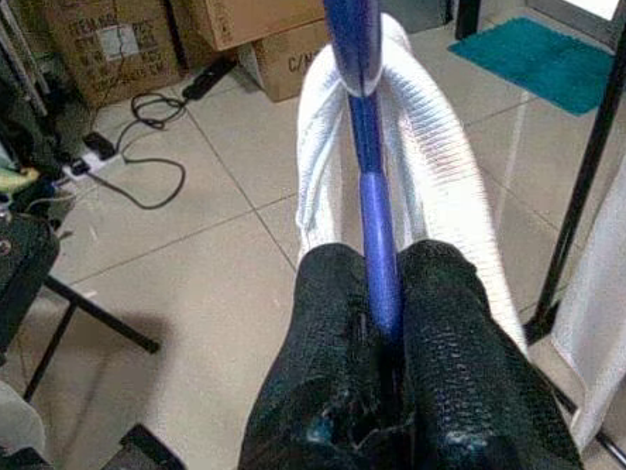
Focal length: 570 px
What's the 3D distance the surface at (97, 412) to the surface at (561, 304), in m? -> Estimated: 0.845 m.
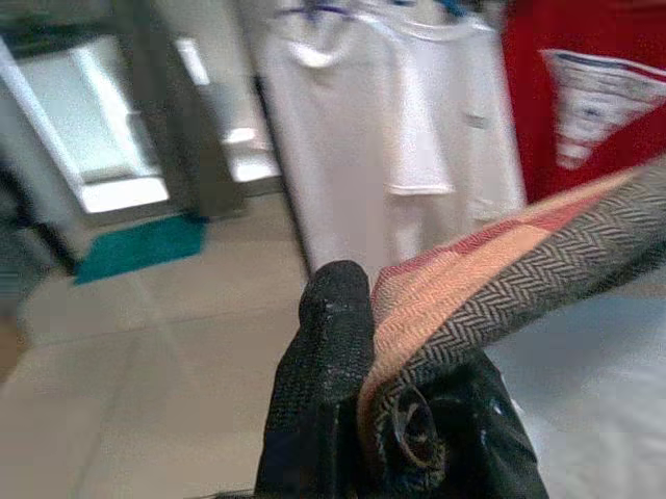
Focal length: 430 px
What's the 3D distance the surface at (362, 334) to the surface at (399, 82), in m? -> Estimated: 0.633 m.
